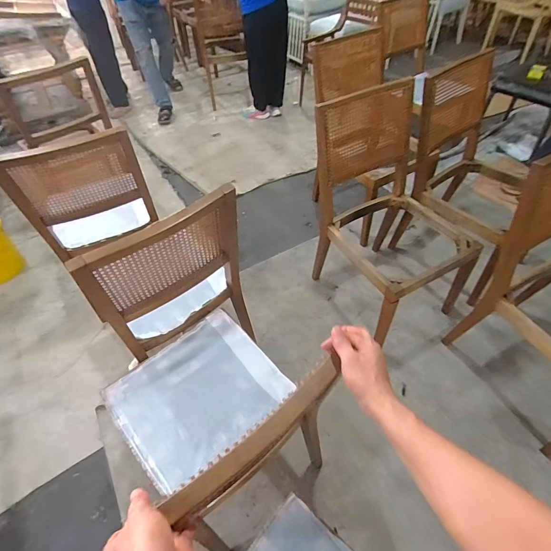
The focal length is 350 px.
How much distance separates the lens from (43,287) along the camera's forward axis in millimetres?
1856

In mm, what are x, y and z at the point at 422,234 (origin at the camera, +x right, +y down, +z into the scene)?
(814, -228, 1932)

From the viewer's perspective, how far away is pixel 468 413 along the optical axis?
1315mm

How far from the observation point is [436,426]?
133.8cm

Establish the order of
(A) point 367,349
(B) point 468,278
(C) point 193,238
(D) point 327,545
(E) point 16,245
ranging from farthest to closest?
(E) point 16,245 > (B) point 468,278 > (C) point 193,238 > (D) point 327,545 > (A) point 367,349

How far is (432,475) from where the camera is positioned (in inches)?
16.22

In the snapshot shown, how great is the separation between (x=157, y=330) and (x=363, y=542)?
0.940 m

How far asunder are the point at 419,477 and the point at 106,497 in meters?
1.300

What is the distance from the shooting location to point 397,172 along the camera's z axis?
1.557 meters

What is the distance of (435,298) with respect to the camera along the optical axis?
166.5 cm

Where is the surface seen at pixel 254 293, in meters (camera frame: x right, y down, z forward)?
(-0.107, 0.090, 1.762)

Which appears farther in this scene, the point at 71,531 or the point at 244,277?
the point at 244,277

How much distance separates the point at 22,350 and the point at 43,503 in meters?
0.731

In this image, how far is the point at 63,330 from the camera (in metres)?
1.712

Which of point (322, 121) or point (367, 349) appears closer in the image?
point (367, 349)

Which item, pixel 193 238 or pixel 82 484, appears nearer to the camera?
pixel 193 238

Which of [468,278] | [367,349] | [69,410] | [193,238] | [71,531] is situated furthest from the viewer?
[468,278]

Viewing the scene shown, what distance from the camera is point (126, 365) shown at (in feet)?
4.979

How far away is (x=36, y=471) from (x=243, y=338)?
0.947 meters

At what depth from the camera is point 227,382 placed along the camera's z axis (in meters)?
1.036

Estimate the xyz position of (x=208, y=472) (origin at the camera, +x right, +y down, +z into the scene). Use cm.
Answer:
(-9.3, 27.3, 48.3)

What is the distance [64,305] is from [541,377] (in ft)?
7.128

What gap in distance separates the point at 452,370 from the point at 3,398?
1.881m
